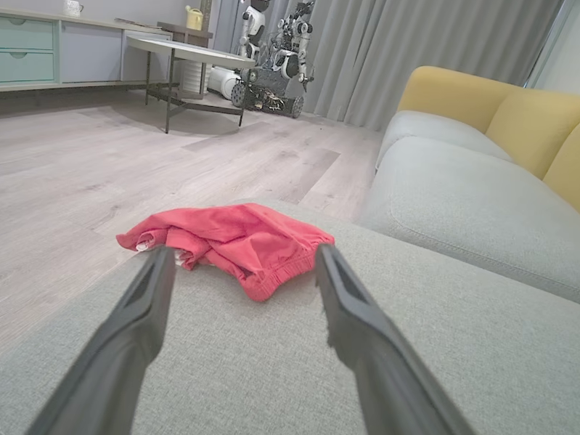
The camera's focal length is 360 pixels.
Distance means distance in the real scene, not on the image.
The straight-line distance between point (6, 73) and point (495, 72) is 3730 mm.
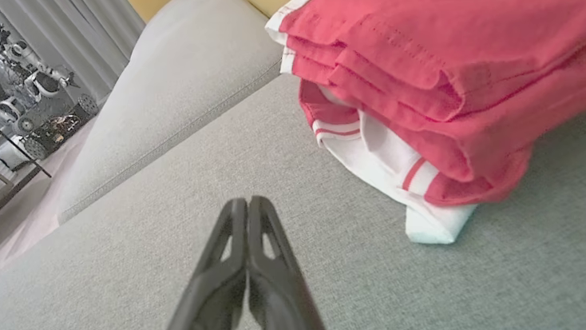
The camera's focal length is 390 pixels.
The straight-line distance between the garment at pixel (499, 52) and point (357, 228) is 103 mm.
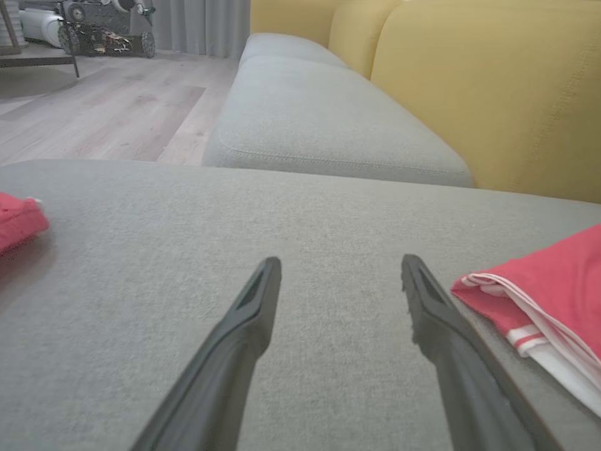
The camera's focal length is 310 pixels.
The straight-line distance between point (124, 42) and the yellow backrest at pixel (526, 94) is 3119 mm.
